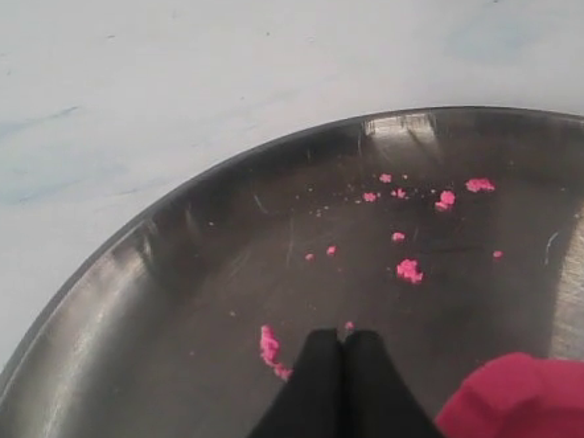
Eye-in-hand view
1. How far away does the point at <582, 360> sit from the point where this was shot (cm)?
17.9 cm
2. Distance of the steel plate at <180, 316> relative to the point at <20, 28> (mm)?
209 mm
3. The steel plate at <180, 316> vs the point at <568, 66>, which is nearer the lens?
the steel plate at <180, 316>
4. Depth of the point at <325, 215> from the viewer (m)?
0.219 m
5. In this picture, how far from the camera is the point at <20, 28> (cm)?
32.8 cm
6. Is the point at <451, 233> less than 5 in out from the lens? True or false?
false
